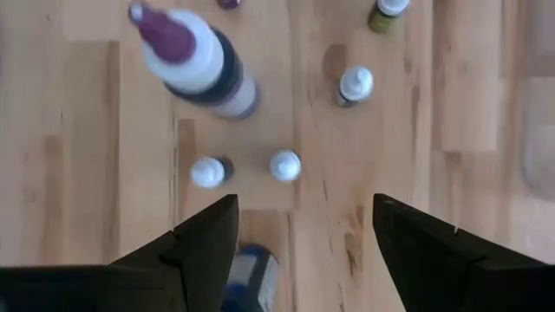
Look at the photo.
<question>Would the twin remain out ahead of the end effector after it moves 4 cm forward?
[A] No [B] Yes</question>
<answer>B</answer>
<question>How far forward is the blue bottle @ [256, 276], measured from the fingertips along where the gripper points?</question>
<answer>2.3 cm</answer>
<question>I need to line up with the taller purple-tipped bottle @ [195, 59]. How far sideways?
[A] 4.2 cm to the left [B] 4.2 cm to the right</question>
<answer>A</answer>
<question>Which way should you move, and how far in each direction, so you point directly at the blue bottle @ [256, 276]?
[A] 2.5 cm to the right / 5.9 cm down [B] 2.5 cm to the right / 5.9 cm up [C] 2.5 cm to the left / 5.9 cm down [D] 2.5 cm to the left / 5.9 cm up</question>
<answer>C</answer>
<question>Quick check: fingertips to the taller purple-tipped bottle @ [195, 59], along the approach axis, how far?</question>
<answer>1.1 cm</answer>
<question>Would the small white-capped bottle @ [285, 165] remain out ahead of the end effector after it moves 3 cm forward?
[A] No [B] Yes</question>
<answer>B</answer>
